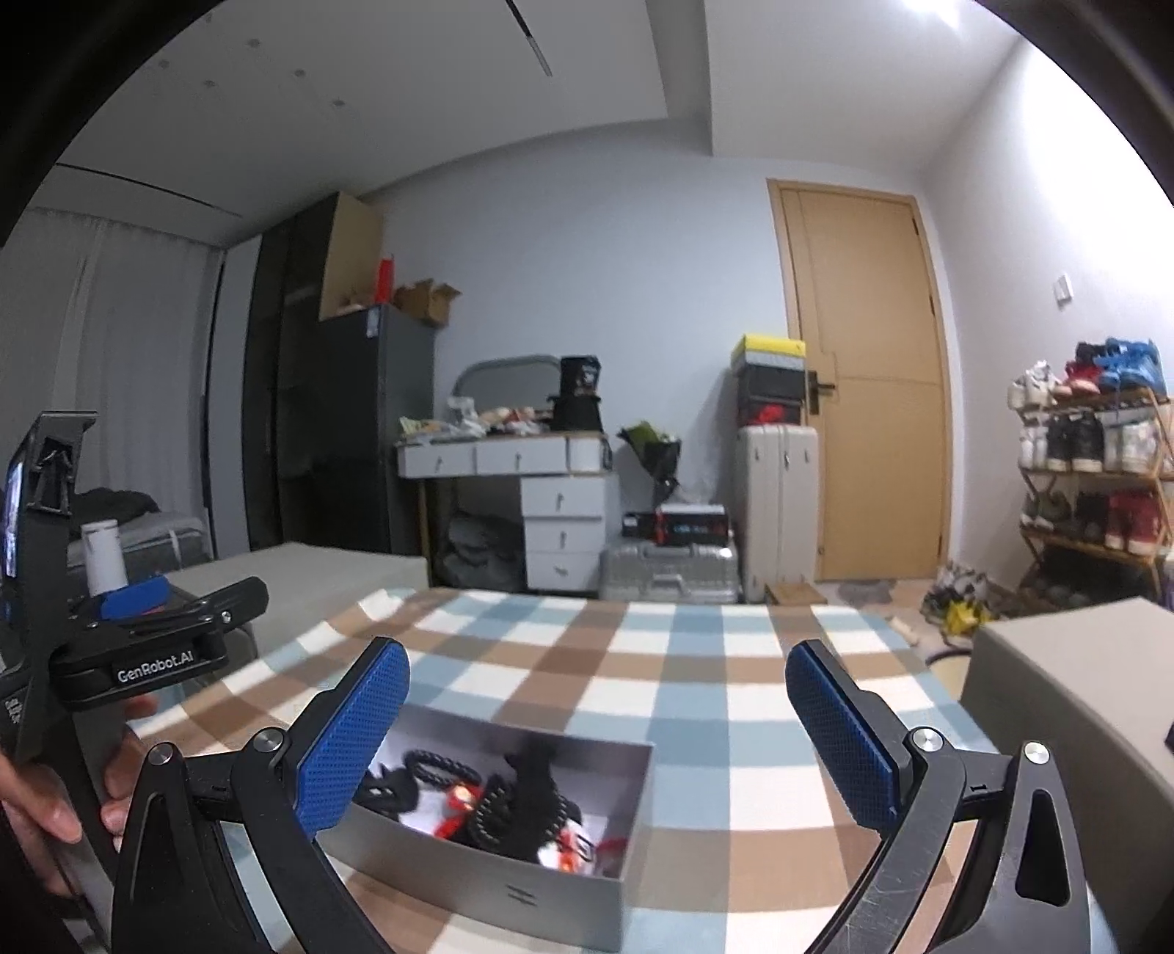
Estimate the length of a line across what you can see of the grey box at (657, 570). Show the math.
Real size ≈ 46.2 cm
Edges: (601, 569), (738, 573)
Size in pixels = √((738 - 601)² + (573 - 569)²) = 137 px
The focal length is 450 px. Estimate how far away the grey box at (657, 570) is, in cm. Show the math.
Distance from the camera = focal length · real size / size in pixels = 450 · 46.2 / 137 = 151.8 cm
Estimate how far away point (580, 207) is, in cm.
203.8
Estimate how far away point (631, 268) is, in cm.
203.5
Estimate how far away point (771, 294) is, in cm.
191.9
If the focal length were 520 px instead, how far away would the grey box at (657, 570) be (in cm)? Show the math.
Distance from the camera = focal length · real size / size in pixels = 520 · 46.2 / 137 = 175.4 cm
